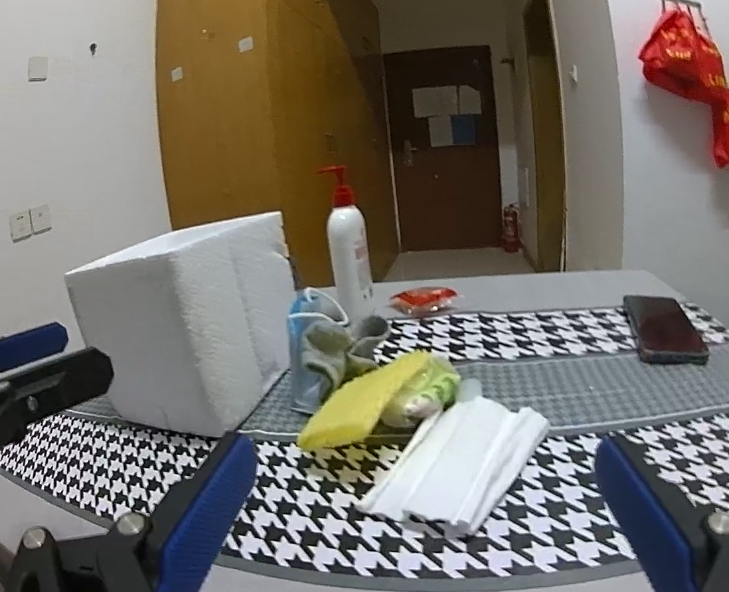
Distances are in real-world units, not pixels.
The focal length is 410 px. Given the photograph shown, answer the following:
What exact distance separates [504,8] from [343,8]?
1.838m

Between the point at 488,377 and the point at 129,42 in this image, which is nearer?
the point at 488,377

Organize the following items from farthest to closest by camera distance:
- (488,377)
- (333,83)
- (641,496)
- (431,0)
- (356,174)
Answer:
(431,0), (356,174), (333,83), (488,377), (641,496)

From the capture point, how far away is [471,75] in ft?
11.278

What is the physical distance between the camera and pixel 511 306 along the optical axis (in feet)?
1.655

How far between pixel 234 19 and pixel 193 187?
2.471ft

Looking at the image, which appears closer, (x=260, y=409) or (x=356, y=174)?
(x=260, y=409)

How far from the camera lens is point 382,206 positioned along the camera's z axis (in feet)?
11.400

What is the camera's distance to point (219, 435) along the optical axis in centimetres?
31.9

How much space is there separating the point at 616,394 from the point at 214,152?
5.553 ft

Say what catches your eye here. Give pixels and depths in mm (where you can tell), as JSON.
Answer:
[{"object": "blue face mask", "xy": [308, 312], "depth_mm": 332}, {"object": "yellow foam net", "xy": [368, 399]}, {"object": "grey-green cloth", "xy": [328, 356], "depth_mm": 334}, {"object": "black phone", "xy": [664, 326], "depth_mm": 356}, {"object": "white foam box", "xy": [184, 325], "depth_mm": 287}, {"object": "red packet", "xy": [423, 300], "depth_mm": 514}]

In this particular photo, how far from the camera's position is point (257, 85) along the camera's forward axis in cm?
143.8

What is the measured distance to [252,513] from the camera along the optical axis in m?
0.237

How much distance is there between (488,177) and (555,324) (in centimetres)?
365.2

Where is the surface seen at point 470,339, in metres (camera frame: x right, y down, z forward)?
(0.116, 0.048, 0.435)

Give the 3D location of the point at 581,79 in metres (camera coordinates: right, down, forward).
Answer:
(0.911, -0.981, 1.418)

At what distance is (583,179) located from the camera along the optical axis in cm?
161.0

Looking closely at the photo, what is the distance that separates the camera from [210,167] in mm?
1597
